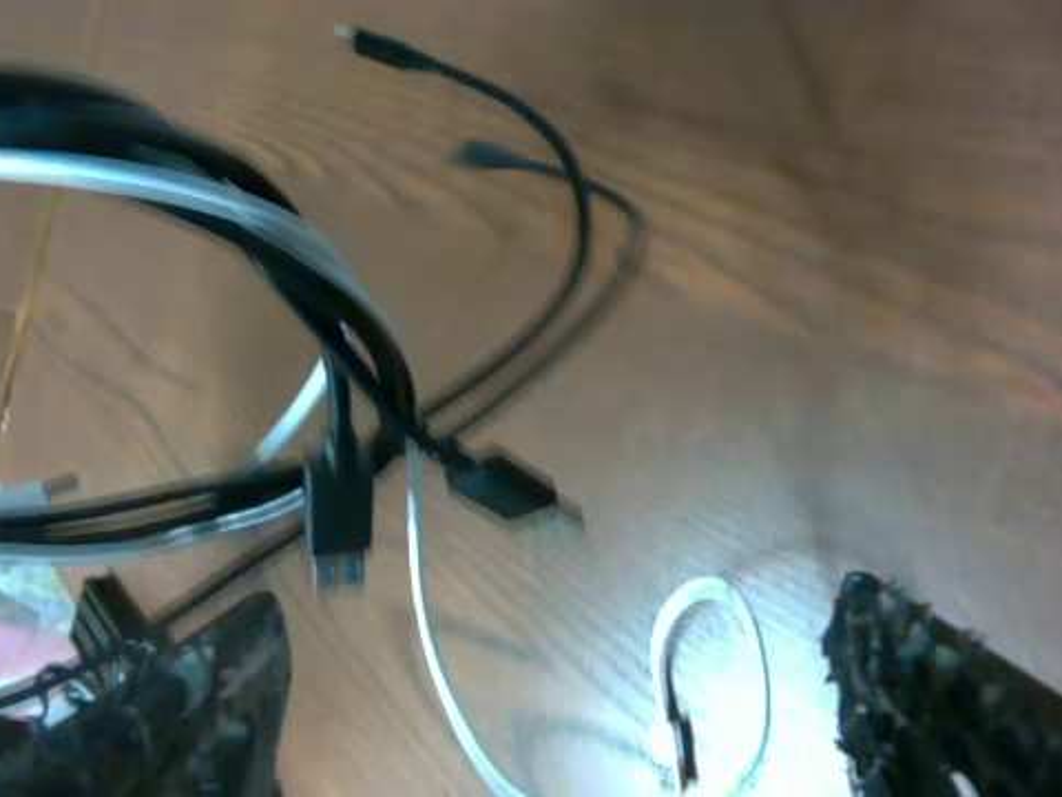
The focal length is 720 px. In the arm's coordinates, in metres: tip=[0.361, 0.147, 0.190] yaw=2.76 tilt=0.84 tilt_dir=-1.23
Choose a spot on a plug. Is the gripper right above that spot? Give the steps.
Plug: at (337, 472)
Going straight down, the gripper lands at: (878, 571)
Error right in the picture ≈ -0.082 m
Error up in the picture ≈ 0.028 m
Picture right, in the arm's axes = (cos(yaw), sin(yaw)) = (cos(2.76), sin(2.76)) = (-0.928, 0.372)
Picture up, in the arm's axes = (-sin(yaw), cos(yaw)) = (-0.372, -0.928)
Move = error right × picture right + error up × picture up = -0.082 × (-0.928, 0.372) + 0.028 × (-0.372, -0.928) = (0.066, -0.056) m
New position = tip + move = (0.361, 0.147) + (0.066, -0.056) = (0.427, 0.091) m
Distance to move = √(0.066² + (-0.056)²) = 0.087 m
Lined up (within 0.02 m)? 0.087 ≥ 0.02, so no
